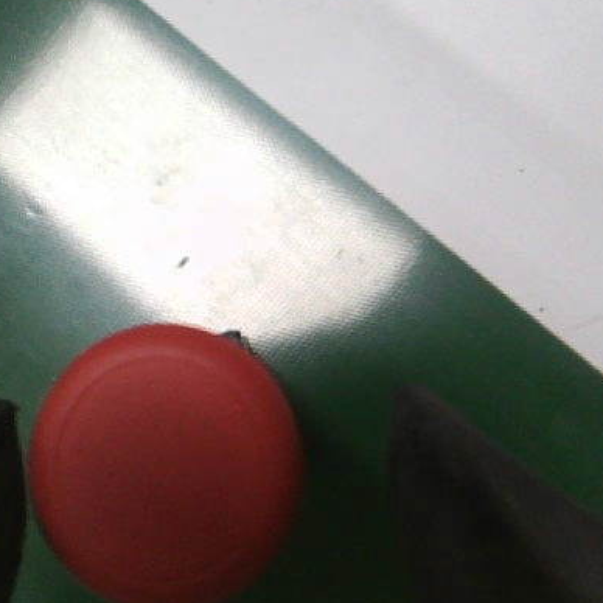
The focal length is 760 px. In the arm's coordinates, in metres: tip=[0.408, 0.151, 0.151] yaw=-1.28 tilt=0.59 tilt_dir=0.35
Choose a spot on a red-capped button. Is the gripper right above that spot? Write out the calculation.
Red-capped button: at (167, 460)
Spot straight below the gripper: (218, 454)
Offset right in the image ≈ -0.006 m
Offset up in the image ≈ 0.000 m
Image right, in the arm's axes = (cos(yaw), sin(yaw)) = (cos(-1.28), sin(-1.28)) = (0.287, -0.958)
Image up, in the arm's axes = (-sin(yaw), cos(yaw)) = (0.958, 0.287)
Move = offset right × image right + offset up × image up = -0.006 × (0.287, -0.958) + 0.000 × (0.958, 0.287) = (-0.002, 0.006) m
Target = tip + move = (0.408, 0.151) + (-0.002, 0.006) = (0.406, 0.157) m
Length of the move = √((-0.002)² + 0.006²) = 0.006 m
Lined up (within 0.02 m)? 0.006 < 0.02, so yes
